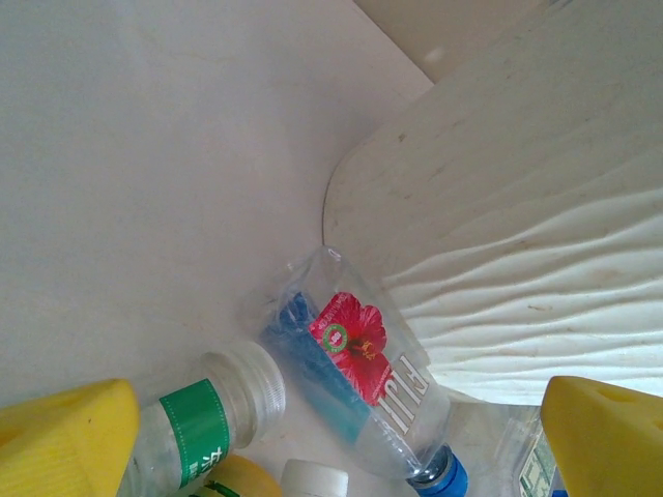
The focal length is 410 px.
### If a person looks straight into the lens, is the red-flower bottle @ [362, 384] on their right side relative to the green-labelled bottle @ [206, 419]?
No

### Someone faces the lens and wants the green-labelled bottle @ [206, 419]. Starting from the red-flower bottle @ [362, 384], which way should they reach, their left or right?
Right

